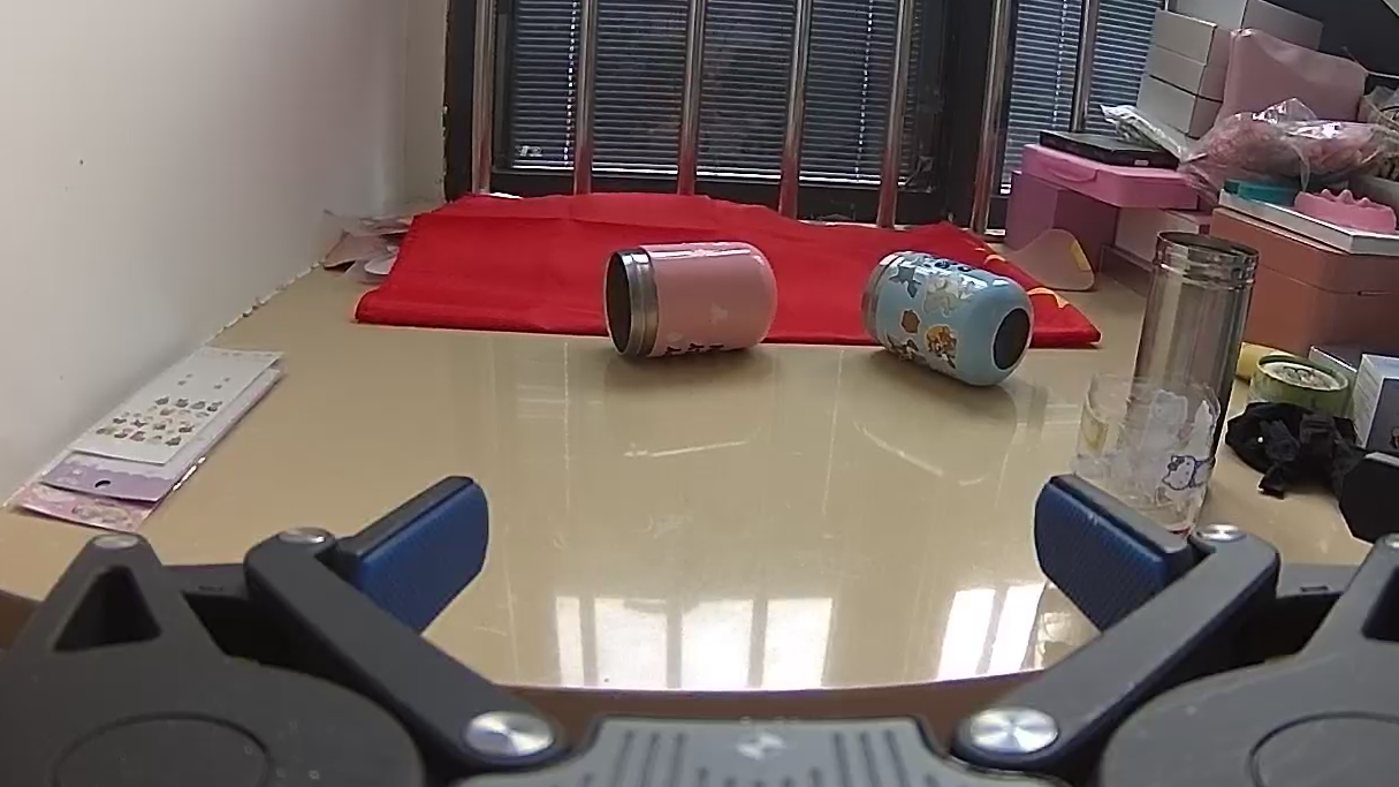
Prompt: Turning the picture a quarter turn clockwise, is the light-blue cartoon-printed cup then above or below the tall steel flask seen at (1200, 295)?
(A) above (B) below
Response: A

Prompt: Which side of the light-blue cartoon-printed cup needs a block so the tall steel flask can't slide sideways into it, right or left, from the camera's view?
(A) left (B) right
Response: B

